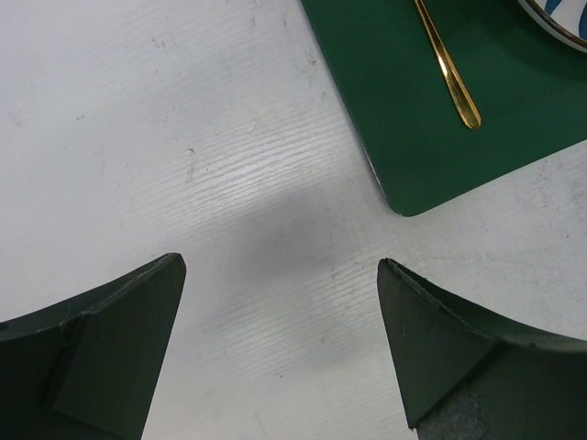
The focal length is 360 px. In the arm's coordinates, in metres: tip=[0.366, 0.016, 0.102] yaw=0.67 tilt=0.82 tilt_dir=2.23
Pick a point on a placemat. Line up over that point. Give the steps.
Placemat: pixel (525, 80)
Spot straight below the gripper: (283, 240)
Offset right in the picture ~ 0.154 m
Offset up in the picture ~ 0.105 m
Picture right, in the arm's axes = (cos(yaw), sin(yaw)) = (cos(0.67), sin(0.67)) = (0.784, 0.621)
Picture up, in the arm's axes = (-sin(yaw), cos(yaw)) = (-0.621, 0.784)
Move = offset right * picture right + offset up * picture up = 0.154 * (0.784, 0.621) + 0.105 * (-0.621, 0.784) = (0.056, 0.178) m
New position = tip + move = (0.366, 0.016) + (0.056, 0.178) = (0.422, 0.194) m
Length of the move = sqrt(0.056**2 + 0.178**2) = 0.187 m
Lined up before moving (within 0.02 m)? 0.187 >= 0.02, so no
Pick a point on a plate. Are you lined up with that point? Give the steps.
Plate: pixel (563, 17)
Spot straight below the gripper: (283, 240)
Offset right in the picture ~ 0.170 m
Offset up in the picture ~ 0.140 m
Picture right, in the arm's axes = (cos(yaw), sin(yaw)) = (cos(0.67), sin(0.67)) = (0.784, 0.621)
Picture up, in the arm's axes = (-sin(yaw), cos(yaw)) = (-0.621, 0.784)
Move = offset right * picture right + offset up * picture up = 0.170 * (0.784, 0.621) + 0.140 * (-0.621, 0.784) = (0.046, 0.215) m
New position = tip + move = (0.366, 0.016) + (0.046, 0.215) = (0.412, 0.231) m
Length of the move = sqrt(0.046**2 + 0.215**2) = 0.220 m
Lined up (within 0.02 m)? 0.220 >= 0.02, so no
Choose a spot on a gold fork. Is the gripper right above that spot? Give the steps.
Gold fork: pixel (468, 110)
Spot straight below the gripper: (283, 240)
Offset right in the picture ~ 0.118 m
Offset up in the picture ~ 0.086 m
Picture right, in the arm's axes = (cos(yaw), sin(yaw)) = (cos(0.67), sin(0.67)) = (0.784, 0.621)
Picture up, in the arm's axes = (-sin(yaw), cos(yaw)) = (-0.621, 0.784)
Move = offset right * picture right + offset up * picture up = 0.118 * (0.784, 0.621) + 0.086 * (-0.621, 0.784) = (0.039, 0.141) m
New position = tip + move = (0.366, 0.016) + (0.039, 0.141) = (0.405, 0.157) m
Length of the move = sqrt(0.039**2 + 0.141**2) = 0.146 m
Lined up (within 0.02 m)? 0.146 >= 0.02, so no
